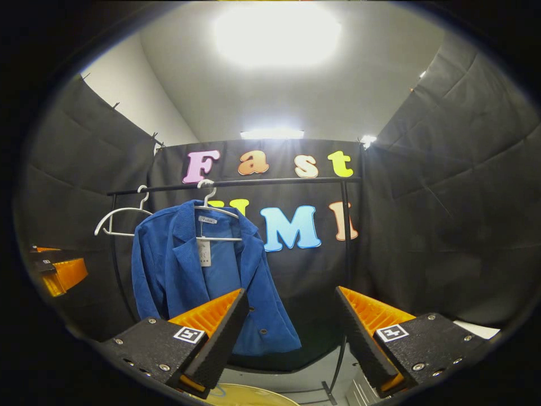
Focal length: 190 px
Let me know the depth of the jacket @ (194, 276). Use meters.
0.380 m
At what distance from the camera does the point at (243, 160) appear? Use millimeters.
1285 mm
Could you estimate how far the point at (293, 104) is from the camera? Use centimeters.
239.1 cm
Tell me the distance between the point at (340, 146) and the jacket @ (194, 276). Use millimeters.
1466 mm
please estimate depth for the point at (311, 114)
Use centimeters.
257.9 cm
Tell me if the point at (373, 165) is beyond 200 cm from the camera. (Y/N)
N
